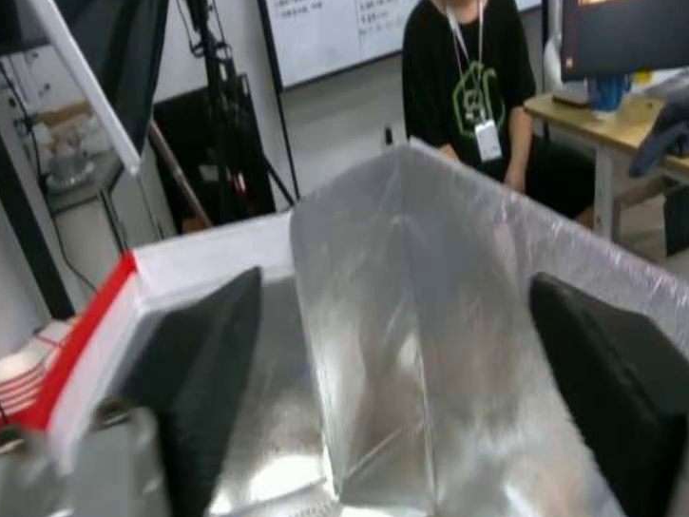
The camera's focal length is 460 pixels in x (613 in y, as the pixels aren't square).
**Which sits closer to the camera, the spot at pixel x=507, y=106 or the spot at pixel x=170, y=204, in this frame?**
Between the spot at pixel x=507, y=106 and the spot at pixel x=170, y=204, the one that comes first in depth is the spot at pixel x=507, y=106.

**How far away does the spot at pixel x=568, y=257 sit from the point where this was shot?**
In this image, the depth of the spot at pixel x=568, y=257 is roughly 0.8 feet.

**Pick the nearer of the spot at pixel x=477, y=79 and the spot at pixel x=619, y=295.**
Between the spot at pixel x=619, y=295 and the spot at pixel x=477, y=79, the nearer to the camera turns out to be the spot at pixel x=619, y=295.

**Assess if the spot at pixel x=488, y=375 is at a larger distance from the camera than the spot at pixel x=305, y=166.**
No.

